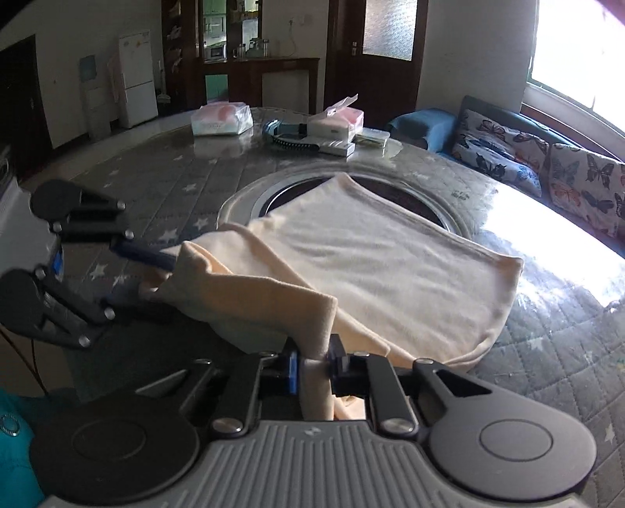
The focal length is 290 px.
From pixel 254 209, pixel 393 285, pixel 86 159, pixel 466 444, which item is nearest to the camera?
pixel 466 444

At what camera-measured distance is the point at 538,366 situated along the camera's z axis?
198mm

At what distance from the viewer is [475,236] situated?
0.339 m

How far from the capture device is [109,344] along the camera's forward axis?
0.672ft

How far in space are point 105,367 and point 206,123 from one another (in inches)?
22.19

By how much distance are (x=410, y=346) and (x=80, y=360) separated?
11.32 inches

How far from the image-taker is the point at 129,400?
0.059m

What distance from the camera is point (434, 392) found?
68 mm

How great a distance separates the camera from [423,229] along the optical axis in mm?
339

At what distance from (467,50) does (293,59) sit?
1.373 m

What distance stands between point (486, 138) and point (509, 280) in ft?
5.457

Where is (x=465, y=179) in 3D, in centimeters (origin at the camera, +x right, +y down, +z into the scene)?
(28.8, -17.4, 47.2)

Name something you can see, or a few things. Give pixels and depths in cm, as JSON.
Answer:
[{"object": "round metal-rimmed inset", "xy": [250, 203], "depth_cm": 37.3}, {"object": "white tissue box", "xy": [336, 123], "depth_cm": 50.4}]

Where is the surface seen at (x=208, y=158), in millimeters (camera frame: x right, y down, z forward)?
(-192, -209, 481)

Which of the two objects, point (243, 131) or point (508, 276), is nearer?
point (508, 276)

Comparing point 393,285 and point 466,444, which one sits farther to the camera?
point 393,285

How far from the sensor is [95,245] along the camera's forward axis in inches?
11.78

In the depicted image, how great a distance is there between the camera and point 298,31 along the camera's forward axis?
6.636 ft
